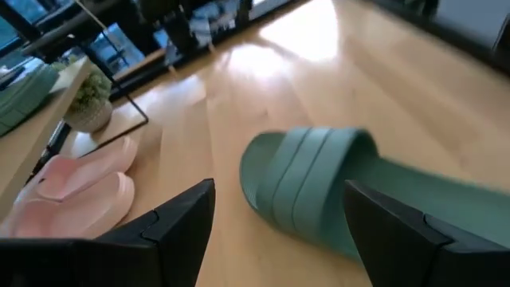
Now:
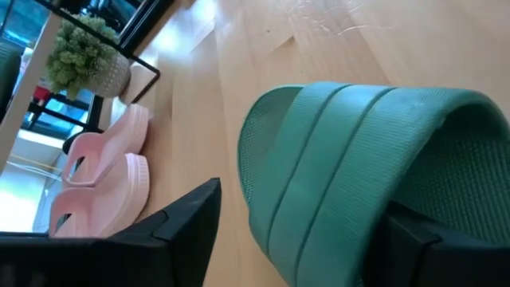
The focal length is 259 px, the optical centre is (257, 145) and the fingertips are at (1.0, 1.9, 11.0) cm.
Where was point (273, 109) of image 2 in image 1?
[268, 141]
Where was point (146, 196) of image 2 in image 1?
[128, 208]
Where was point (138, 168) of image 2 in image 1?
[127, 184]
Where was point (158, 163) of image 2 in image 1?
[142, 184]
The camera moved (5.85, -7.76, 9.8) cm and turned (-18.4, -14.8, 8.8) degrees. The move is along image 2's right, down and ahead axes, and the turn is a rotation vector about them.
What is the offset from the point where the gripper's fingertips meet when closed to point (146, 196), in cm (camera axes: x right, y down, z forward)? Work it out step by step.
Same point in image 1: (128, 208)
Lens distortion: small
Corrected for the turn = (128, 208) rotated by (18.4, 14.8, -8.8) degrees = (210, 134)
Parallax in x = 210 - 146 = 64 px
Pixels from centre = 210 - 257 = -47 px
Depth = (focal length * move right - pixels from centre * move ahead) / parallax = (259 * 5.85 - (-47) * 9.8) / 64 = (1515.15 - (-460.6)) / 64 = 1975.75 / 64 = 30.9 cm
Right of the camera: about -13.4 cm
Down from the camera: about 6.1 cm
From the fingertips = (right, down, depth) - fingertips = (-13.4, 6.1, 30.9) - (1.0, 1.9, 11.0) = (-14.4, 4.2, 19.9) cm
Would closing now pinch that exact spot? no
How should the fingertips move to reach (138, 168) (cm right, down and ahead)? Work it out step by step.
Same point in image 1: (127, 184)
Lens distortion: small
Corrected for the turn = (127, 184) rotated by (18.4, 14.8, -8.8) degrees = (204, 113)
Parallax in x = 204 - 138 = 66 px
Pixels from centre = 204 - 257 = -53 px
Depth = (focal length * move right - pixels from centre * move ahead) / parallax = (259 * 5.85 - (-53) * 9.8) / 66 = (1515.15 - (-519.4)) / 66 = 2034.55 / 66 = 30.8 cm
Right of the camera = (x - centre x) * depth / focal length = (138 - 257) * 30.8 / 259 = -14.2 cm
Down from the camera = (y - centre y) * depth / focal length = (168 - 145) * 30.8 / 259 = 2.7 cm
From the fingertips = (right, down, depth) - fingertips = (-14.2, 2.7, 30.8) - (1.0, 1.9, 11.0) = (-15.2, 0.8, 19.8) cm
Would closing now pinch that exact spot? no
